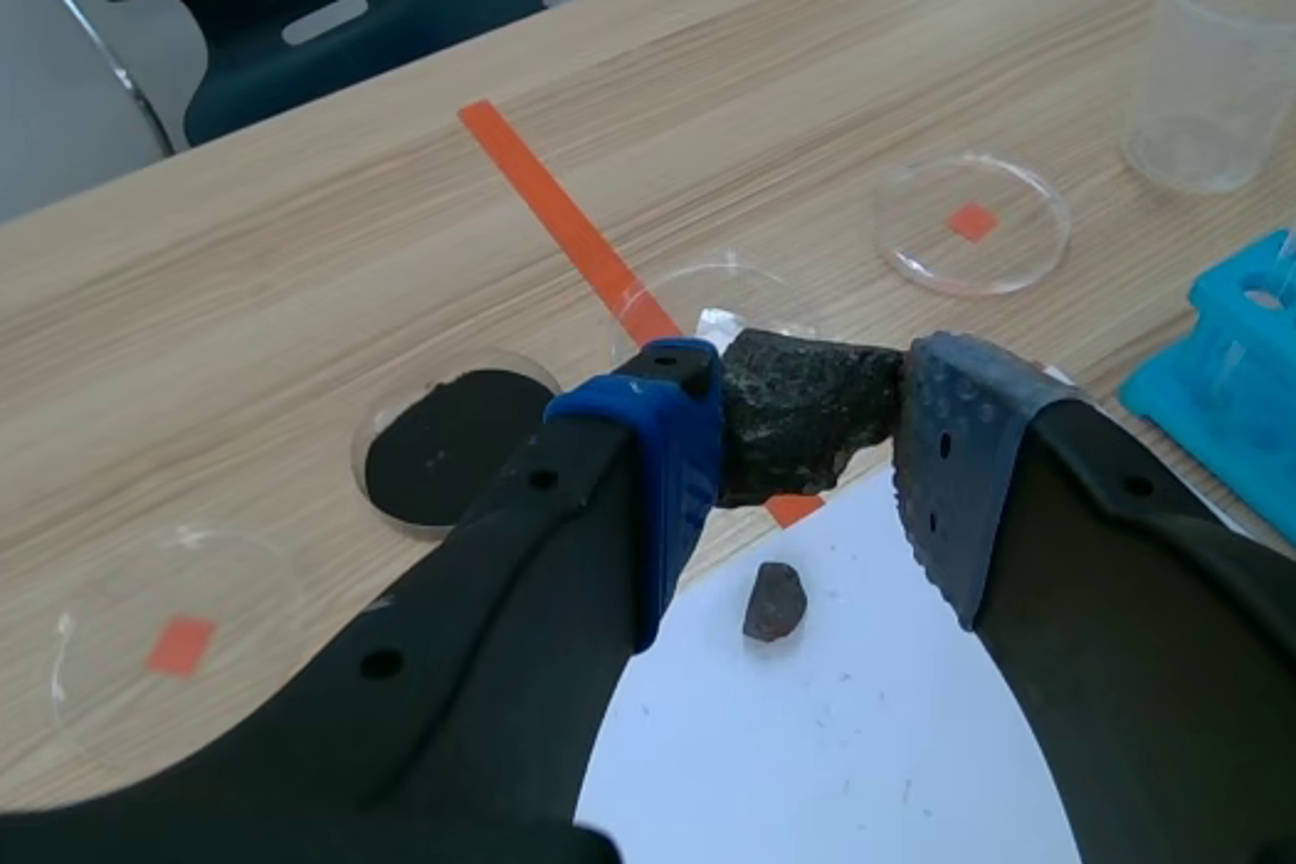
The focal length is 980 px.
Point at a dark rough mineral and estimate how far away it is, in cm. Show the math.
Position in the image: (778, 601)
Endpoints: (767, 641), (788, 567)
Apparent size = √((788 − 767)² + (641 − 567)²) = 77 px
Real size ≈ 2.5 cm
Depth = focal length × real size / apparent size = 980 × 2.5 / 77 = 31.8 cm
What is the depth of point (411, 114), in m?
0.534
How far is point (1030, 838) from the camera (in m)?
0.290
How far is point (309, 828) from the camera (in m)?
0.048
